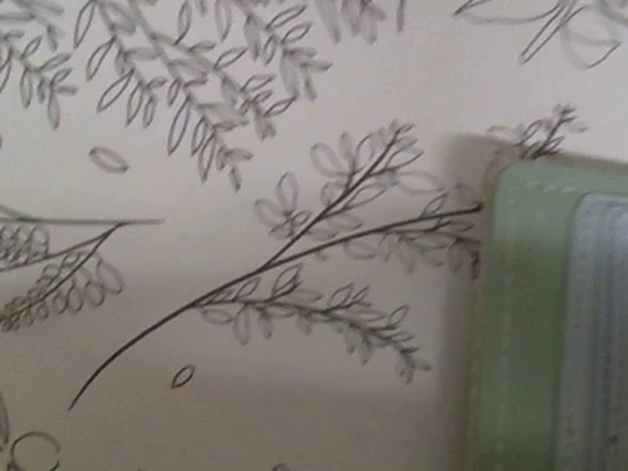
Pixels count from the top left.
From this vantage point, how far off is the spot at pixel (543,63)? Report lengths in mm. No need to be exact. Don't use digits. One hundred twelve millimetres.
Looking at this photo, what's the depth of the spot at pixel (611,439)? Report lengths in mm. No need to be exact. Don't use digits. Ninety-five millimetres.
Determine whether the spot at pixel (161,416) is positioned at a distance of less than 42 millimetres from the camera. No.
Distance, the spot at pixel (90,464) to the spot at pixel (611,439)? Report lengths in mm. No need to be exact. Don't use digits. Seventy-five millimetres.
